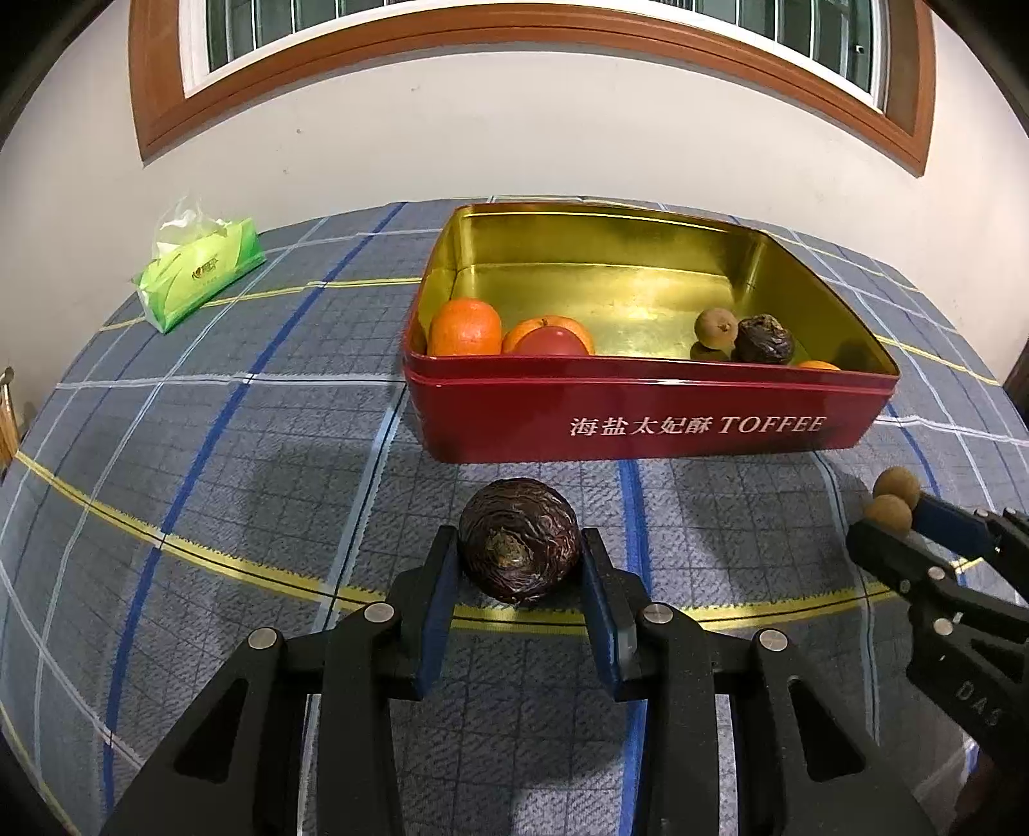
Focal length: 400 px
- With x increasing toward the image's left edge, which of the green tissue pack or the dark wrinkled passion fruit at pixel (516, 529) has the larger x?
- The green tissue pack.
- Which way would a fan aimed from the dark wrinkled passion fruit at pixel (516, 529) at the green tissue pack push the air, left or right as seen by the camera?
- Left.
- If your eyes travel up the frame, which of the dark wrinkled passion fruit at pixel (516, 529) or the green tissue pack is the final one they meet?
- The green tissue pack.
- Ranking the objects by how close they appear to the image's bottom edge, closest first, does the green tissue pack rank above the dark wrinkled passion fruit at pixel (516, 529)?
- No.
